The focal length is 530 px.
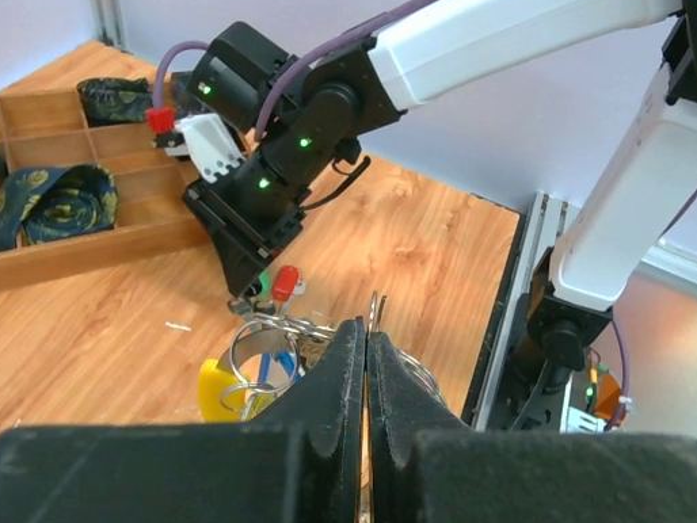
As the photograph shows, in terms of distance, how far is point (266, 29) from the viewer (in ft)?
2.54

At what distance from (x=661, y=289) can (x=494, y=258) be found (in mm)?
239

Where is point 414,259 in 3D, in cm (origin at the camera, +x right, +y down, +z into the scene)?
(8.1, -0.2, 65.0)

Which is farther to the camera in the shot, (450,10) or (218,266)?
(218,266)

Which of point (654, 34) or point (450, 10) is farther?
point (654, 34)

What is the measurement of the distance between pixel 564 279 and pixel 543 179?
0.37 meters

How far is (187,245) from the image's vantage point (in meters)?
0.60

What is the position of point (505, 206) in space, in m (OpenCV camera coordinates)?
(0.229, -0.080, 0.766)

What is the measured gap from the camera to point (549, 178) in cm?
76.3

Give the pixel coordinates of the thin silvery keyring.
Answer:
(377, 310)

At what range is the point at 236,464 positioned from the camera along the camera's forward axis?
33 millimetres

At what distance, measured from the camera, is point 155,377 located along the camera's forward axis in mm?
496

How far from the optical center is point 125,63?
814mm

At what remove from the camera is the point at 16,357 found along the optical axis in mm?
487

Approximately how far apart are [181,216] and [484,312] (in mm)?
357

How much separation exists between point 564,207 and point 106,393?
0.64 meters

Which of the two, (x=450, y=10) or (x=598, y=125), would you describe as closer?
(x=450, y=10)

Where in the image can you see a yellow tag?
[216, 389]

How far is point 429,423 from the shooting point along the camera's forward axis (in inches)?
3.13
